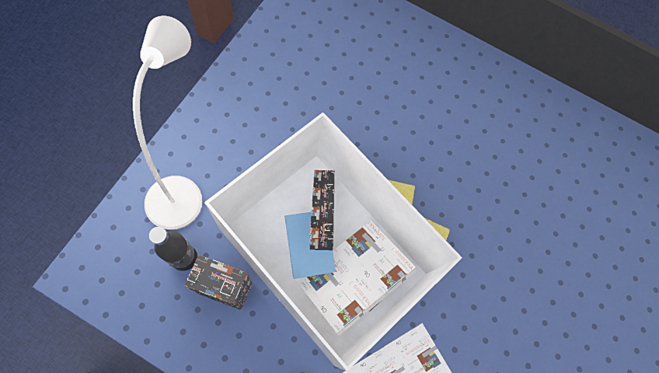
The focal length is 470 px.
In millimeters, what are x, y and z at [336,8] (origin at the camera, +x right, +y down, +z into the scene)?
(21, -506, 1319)

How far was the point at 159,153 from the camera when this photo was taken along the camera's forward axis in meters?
1.13

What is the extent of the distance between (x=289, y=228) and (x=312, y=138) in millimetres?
205

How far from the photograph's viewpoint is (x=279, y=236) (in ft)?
3.57

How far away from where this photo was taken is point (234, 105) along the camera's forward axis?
1.19 m

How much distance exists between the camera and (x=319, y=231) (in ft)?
2.98

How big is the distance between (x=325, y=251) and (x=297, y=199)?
0.18 meters

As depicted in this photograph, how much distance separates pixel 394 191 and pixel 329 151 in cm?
21.1

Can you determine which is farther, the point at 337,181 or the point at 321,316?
the point at 337,181

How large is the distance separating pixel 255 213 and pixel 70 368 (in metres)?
1.08

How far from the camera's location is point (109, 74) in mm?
2021

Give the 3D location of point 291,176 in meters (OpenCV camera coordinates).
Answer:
(-0.094, -0.026, 1.140)

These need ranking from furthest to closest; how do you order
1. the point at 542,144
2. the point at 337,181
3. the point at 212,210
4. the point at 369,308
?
the point at 542,144 → the point at 337,181 → the point at 369,308 → the point at 212,210

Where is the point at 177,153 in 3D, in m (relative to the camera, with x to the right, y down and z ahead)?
(-0.371, -0.081, 1.137)

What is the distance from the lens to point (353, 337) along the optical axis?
3.382ft

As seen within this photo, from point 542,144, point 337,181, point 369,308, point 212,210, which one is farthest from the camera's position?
point 542,144

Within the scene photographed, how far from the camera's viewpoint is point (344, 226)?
3.645 feet

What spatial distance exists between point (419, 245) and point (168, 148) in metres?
0.64

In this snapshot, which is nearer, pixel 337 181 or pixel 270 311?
pixel 270 311

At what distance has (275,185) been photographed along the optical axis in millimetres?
1107

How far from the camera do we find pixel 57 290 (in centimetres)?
101.1

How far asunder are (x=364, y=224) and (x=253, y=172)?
32.7cm
